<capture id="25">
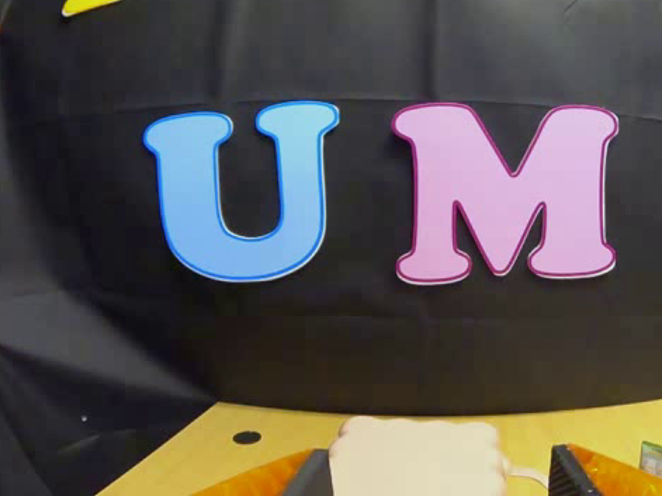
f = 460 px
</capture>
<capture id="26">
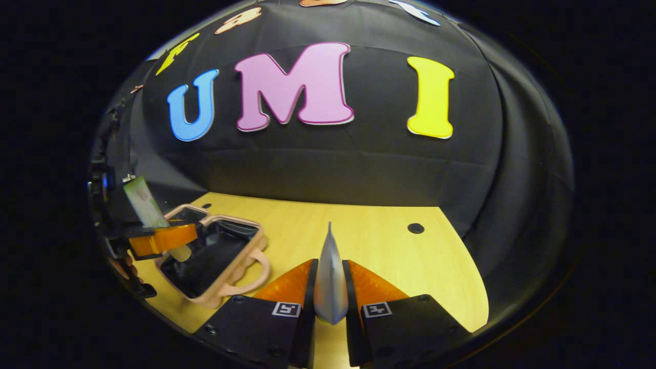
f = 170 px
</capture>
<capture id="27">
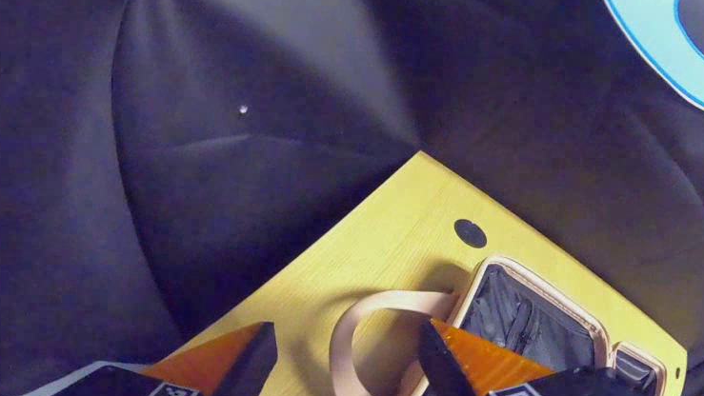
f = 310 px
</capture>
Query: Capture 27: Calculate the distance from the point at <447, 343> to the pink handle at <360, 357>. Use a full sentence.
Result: A straight line from the point at <447, 343> to the pink handle at <360, 357> would be 13.0 cm long.
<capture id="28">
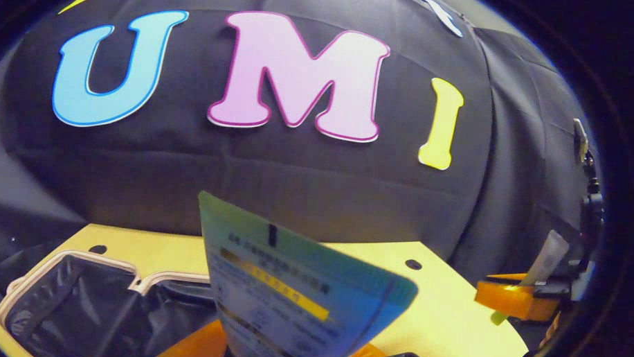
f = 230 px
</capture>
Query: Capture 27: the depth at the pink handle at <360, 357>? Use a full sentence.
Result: The distance from the camera to the pink handle at <360, 357> comes out to 21.9 cm.
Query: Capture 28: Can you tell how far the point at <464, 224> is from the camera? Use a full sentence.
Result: The point at <464, 224> is at a depth of 74.0 cm.
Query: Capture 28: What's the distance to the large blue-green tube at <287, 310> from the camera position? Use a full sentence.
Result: Seen from the camera, the large blue-green tube at <287, 310> lies at a depth of 4.7 cm.
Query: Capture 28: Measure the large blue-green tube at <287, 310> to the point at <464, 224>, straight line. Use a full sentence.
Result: The actual distance between the large blue-green tube at <287, 310> and the point at <464, 224> is close to 93.9 cm.
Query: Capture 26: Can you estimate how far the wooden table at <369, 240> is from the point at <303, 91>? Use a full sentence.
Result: The segment joining the point at <303, 91> and the wooden table at <369, 240> has a length of 49.0 cm.
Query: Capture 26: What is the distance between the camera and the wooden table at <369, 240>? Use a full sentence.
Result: Measured from the camera, the wooden table at <369, 240> is 41.5 cm away.
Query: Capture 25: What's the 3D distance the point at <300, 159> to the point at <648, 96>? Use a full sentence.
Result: Taking depth into account, the point at <300, 159> and the point at <648, 96> are 61.7 cm apart.
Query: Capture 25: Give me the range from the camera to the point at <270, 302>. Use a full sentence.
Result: The image puts the point at <270, 302> at a depth of 77.7 cm.
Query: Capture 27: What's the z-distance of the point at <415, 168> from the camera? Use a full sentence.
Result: The distance from the camera to the point at <415, 168> is 49.8 cm.
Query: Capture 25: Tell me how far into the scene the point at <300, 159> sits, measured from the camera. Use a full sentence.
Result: The depth of the point at <300, 159> is 70.2 cm.
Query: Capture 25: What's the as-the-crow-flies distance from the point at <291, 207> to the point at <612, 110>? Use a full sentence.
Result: The distance of the point at <291, 207> from the point at <612, 110> is about 56.9 cm.
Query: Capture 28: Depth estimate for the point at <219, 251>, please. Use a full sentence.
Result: The z-distance from the camera to the point at <219, 251> is 5.7 cm.
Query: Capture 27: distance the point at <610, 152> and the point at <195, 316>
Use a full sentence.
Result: Going straight from the point at <610, 152> to the point at <195, 316> covers 75.7 cm.
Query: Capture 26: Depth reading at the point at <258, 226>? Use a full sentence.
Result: Judging by eye, the point at <258, 226> is 39.1 cm from the camera.
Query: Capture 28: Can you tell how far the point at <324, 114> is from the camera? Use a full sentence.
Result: The z-distance from the camera to the point at <324, 114> is 46.2 cm.
